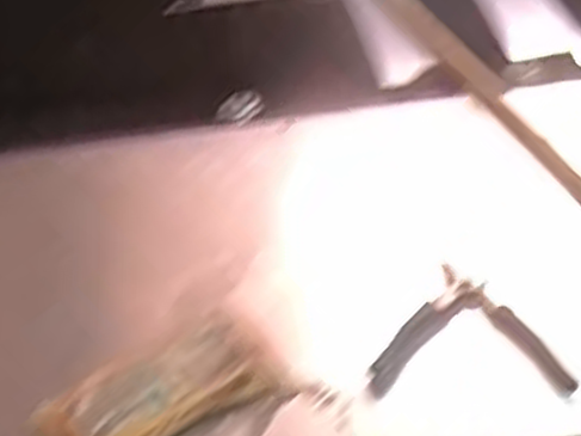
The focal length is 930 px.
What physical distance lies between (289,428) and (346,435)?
51mm

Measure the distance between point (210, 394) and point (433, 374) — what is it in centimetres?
20.3

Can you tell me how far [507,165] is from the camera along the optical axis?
1025mm

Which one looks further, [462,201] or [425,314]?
[462,201]

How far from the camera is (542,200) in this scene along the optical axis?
99.5cm

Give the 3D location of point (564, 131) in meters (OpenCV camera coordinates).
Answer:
(0.322, -0.101, 1.085)

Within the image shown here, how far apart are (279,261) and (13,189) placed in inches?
13.23

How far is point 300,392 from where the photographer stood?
0.841 metres

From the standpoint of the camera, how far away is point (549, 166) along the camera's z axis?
1.022m

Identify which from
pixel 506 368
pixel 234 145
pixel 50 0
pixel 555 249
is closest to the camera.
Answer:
pixel 506 368

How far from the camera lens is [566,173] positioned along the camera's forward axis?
1017mm

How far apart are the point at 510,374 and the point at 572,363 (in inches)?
2.33

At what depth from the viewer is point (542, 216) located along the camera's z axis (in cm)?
98.1

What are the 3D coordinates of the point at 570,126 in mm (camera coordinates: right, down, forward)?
(330, -108, 1089)

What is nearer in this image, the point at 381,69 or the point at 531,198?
the point at 531,198

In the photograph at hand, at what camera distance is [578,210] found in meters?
0.979

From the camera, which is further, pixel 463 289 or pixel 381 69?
pixel 381 69

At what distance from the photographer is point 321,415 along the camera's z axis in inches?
32.36

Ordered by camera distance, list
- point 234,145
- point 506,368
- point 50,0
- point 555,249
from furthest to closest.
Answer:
point 50,0, point 234,145, point 555,249, point 506,368

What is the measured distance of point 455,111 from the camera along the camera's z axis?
107.4cm

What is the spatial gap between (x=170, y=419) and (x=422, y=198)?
373mm

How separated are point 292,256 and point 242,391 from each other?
0.181 m

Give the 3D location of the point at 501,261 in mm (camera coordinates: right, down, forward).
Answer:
(215, 44, 943)
